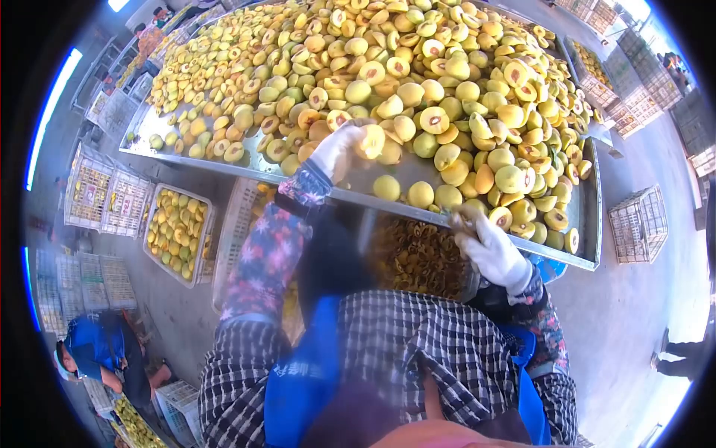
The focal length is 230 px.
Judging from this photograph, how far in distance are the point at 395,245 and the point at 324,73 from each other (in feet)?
1.881

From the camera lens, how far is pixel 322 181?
1.068 feet

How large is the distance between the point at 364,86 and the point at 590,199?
705 mm

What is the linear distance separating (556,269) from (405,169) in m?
0.578

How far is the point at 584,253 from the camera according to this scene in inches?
16.73

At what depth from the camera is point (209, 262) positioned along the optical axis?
0.779 meters

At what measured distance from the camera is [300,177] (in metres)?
0.310

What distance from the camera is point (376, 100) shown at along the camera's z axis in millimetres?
501

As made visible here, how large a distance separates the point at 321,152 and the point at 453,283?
22.08 inches

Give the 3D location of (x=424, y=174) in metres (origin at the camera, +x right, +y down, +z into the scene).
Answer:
(0.105, -0.121, 0.499)

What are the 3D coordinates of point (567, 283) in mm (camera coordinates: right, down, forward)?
(899, 261, 789)

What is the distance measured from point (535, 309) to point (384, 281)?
461 millimetres

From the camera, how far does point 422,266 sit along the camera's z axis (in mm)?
693

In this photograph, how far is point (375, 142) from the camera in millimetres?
359

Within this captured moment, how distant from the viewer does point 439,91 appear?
44.2 centimetres

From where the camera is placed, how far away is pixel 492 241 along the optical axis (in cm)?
29.6

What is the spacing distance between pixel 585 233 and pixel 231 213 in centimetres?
113.9

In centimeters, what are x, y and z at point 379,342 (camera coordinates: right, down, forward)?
(0.1, 12.8, 23.5)
